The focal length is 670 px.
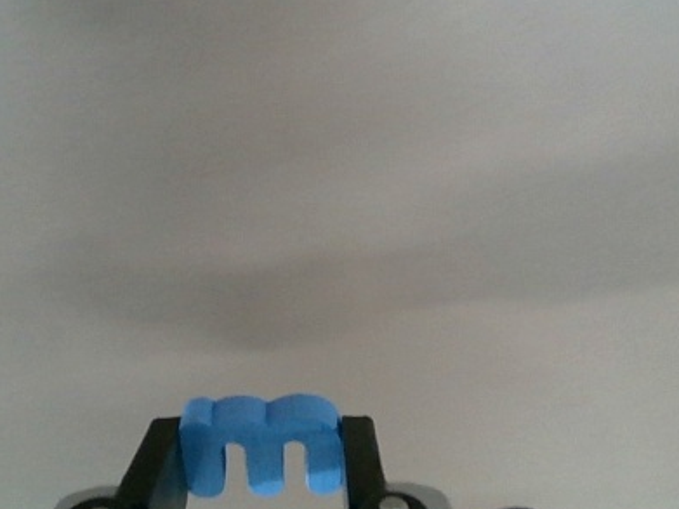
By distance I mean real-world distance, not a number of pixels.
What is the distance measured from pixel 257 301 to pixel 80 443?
3.80 inches

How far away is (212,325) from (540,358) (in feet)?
0.375

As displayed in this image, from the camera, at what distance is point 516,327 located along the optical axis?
0.768 feet

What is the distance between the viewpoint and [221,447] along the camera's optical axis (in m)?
0.150

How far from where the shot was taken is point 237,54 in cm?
19.0

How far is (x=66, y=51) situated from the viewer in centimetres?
18.9

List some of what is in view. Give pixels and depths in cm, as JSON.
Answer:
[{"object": "blue letter", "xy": [259, 442], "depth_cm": 14.9}]

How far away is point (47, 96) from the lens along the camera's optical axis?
0.196m

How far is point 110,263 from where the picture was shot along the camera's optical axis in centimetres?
22.2

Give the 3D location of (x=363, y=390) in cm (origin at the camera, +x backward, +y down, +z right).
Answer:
(-24.6, 4.8, 0.8)

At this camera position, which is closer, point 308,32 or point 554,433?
point 308,32

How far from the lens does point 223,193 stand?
211mm

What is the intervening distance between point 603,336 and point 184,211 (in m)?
0.147

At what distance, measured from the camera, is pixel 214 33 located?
18.7 cm

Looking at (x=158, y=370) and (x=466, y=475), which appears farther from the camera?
(x=466, y=475)

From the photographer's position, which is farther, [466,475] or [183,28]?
[466,475]

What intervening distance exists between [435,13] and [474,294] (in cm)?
9.3

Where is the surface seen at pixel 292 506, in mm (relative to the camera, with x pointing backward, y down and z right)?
(-272, 99, -19)
